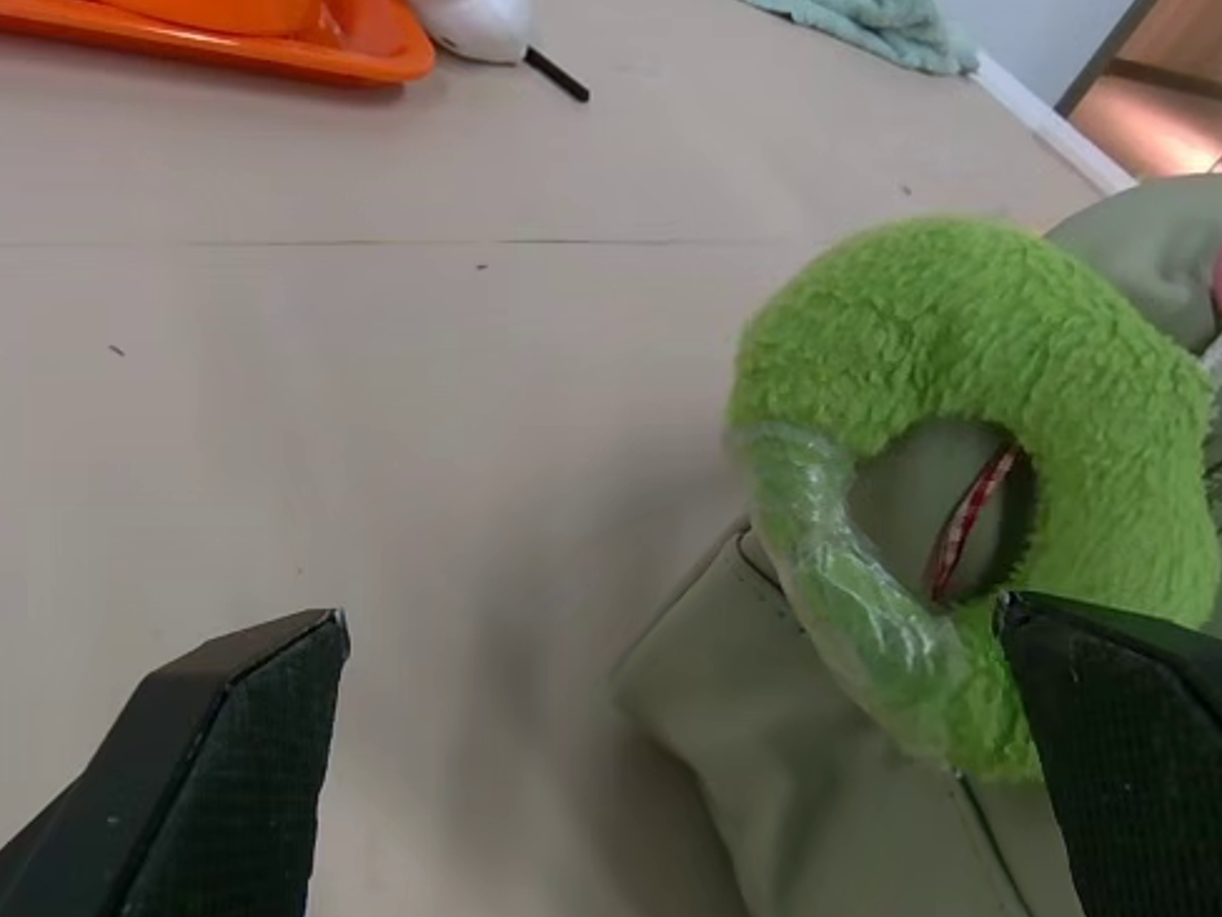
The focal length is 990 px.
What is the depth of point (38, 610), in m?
0.184
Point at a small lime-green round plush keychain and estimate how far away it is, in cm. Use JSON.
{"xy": [925, 319], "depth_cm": 12.7}
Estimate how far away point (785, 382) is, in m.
0.130
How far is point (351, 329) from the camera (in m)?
0.272
